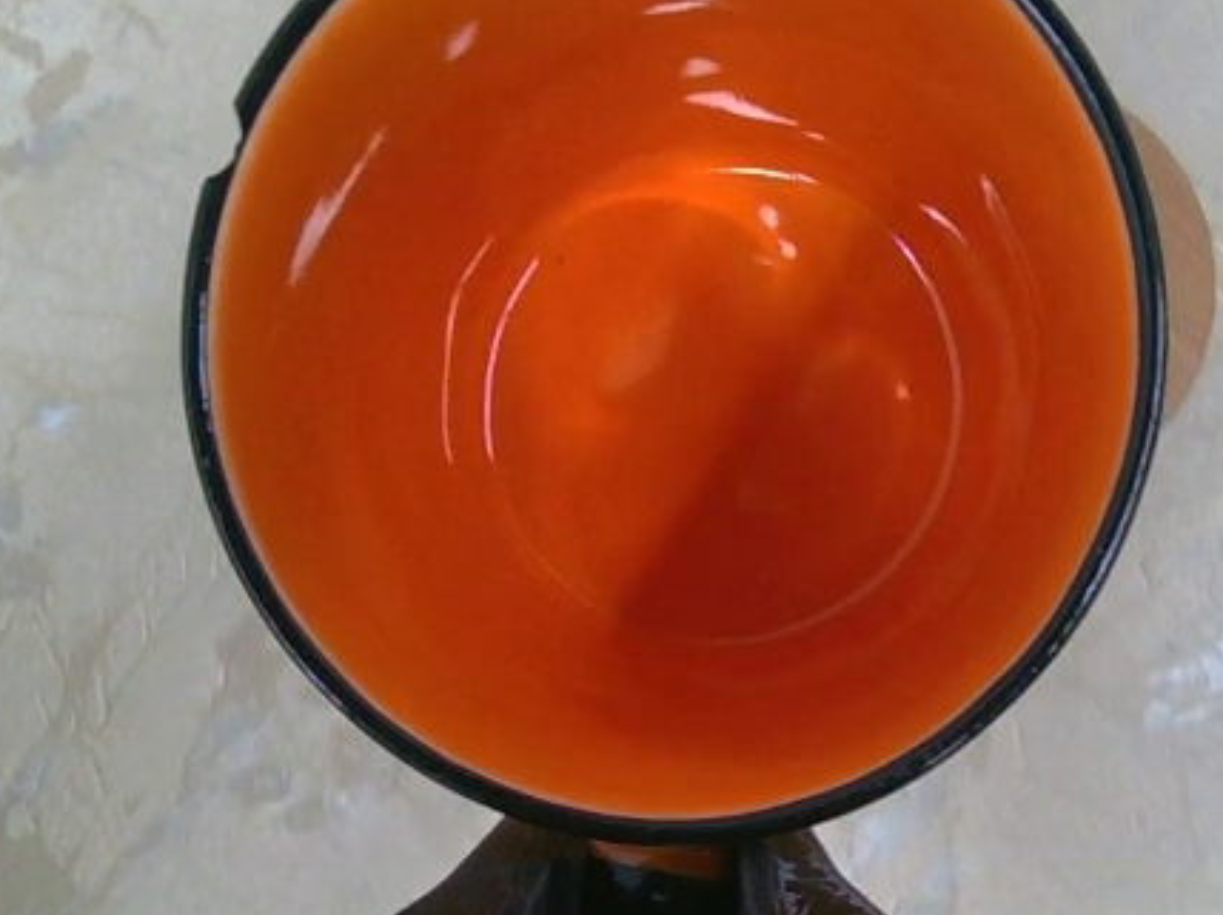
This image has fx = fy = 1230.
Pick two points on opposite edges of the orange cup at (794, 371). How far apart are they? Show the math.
True size ≈ 8.4 cm
Edge pixels: (186, 371), (1161, 371)
Size in the image = 1161 - 186 = 975 px
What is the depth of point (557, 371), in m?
0.15
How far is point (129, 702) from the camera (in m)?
0.27
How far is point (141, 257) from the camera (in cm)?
26.8
